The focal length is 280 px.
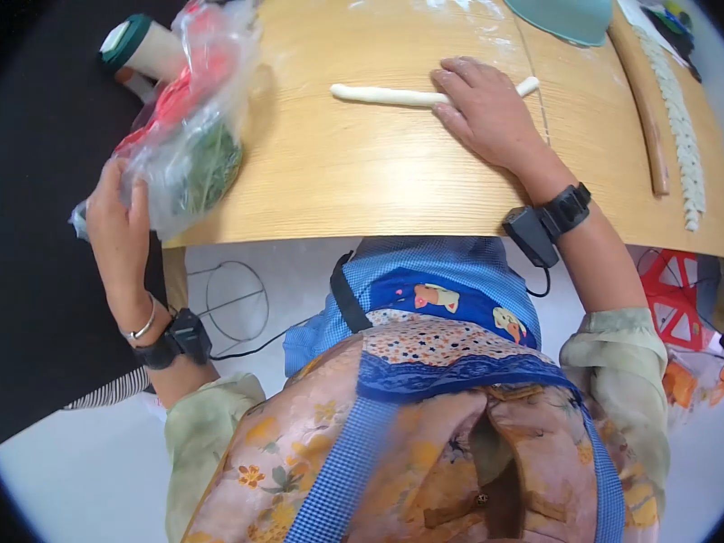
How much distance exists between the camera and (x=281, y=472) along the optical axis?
13.7 centimetres

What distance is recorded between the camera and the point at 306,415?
167 mm

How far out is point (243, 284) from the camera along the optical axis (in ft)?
3.621

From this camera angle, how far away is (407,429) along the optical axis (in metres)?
0.148

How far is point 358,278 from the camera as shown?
0.407m

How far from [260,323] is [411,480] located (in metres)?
1.068

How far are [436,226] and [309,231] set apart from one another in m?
0.143

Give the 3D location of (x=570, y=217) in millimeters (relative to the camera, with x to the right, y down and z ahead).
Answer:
(200, -53, 210)

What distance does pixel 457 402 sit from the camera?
0.528 ft

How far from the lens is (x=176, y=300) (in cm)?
64.6

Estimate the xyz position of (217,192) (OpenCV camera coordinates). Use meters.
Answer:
(-0.192, -0.104, 0.323)

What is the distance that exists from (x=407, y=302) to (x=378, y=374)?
0.170m

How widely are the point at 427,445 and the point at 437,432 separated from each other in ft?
0.035

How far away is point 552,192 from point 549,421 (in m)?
0.202

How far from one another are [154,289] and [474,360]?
1.383 ft

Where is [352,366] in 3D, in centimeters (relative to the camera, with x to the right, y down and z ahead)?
(-0.8, 7.3, 20.7)

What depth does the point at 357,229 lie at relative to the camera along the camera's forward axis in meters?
0.309

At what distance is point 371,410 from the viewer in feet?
0.577
